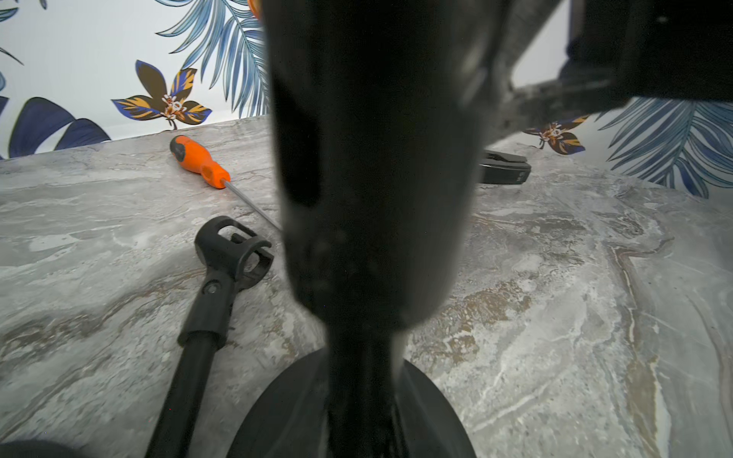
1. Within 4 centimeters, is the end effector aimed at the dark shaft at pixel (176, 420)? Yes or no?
No.
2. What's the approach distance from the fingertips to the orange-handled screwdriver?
23.1 centimeters.
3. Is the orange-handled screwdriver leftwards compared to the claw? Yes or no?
Yes.
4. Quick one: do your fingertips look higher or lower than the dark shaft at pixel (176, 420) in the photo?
Higher.
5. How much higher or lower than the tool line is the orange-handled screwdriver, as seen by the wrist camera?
1.3 centimeters up.
